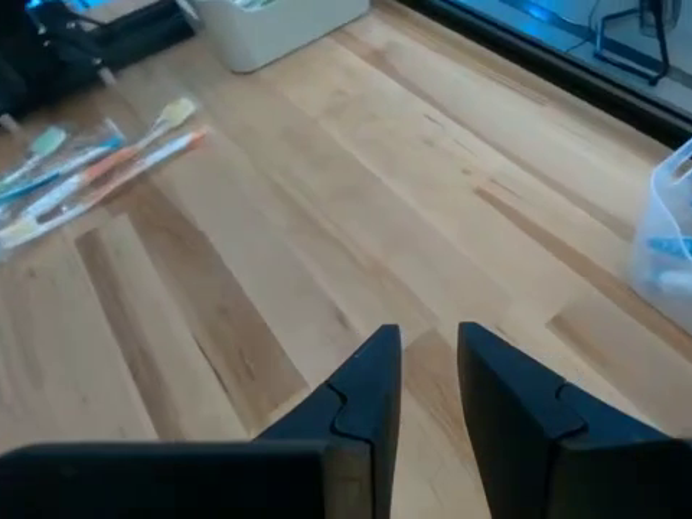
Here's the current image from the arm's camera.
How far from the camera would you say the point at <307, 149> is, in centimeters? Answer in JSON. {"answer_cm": 41.0}
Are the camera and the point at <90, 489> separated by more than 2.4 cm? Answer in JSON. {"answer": true}
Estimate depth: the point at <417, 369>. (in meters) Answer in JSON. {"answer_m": 0.277}
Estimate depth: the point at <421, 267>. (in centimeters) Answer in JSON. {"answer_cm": 31.7}
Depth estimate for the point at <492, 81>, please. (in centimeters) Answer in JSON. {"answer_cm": 41.7}
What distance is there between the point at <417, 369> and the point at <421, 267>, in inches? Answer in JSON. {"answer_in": 2.9}
